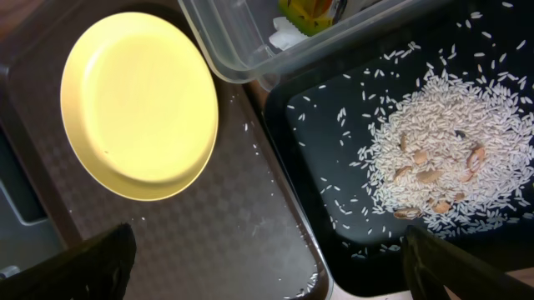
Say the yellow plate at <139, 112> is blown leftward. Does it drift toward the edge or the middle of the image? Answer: the edge
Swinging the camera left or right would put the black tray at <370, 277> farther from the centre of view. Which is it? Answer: left
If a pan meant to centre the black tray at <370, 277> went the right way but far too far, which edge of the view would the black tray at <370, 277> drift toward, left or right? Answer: left
